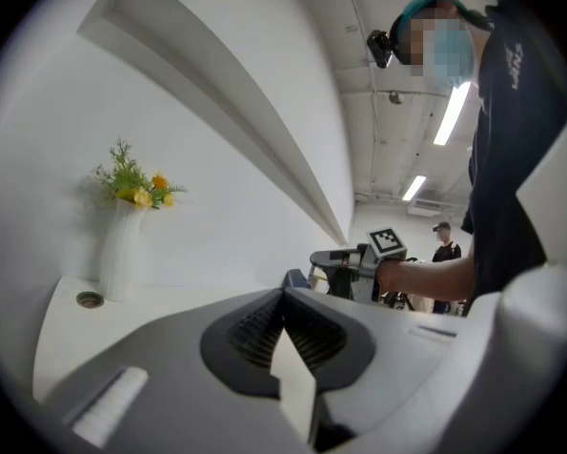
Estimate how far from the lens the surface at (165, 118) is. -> About 28 centimetres.
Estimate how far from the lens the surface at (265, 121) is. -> About 53 centimetres.
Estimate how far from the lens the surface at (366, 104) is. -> About 156 centimetres.
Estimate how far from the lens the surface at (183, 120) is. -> About 33 centimetres.
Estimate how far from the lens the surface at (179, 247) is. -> About 41 centimetres.
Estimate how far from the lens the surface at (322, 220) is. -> About 186 centimetres.
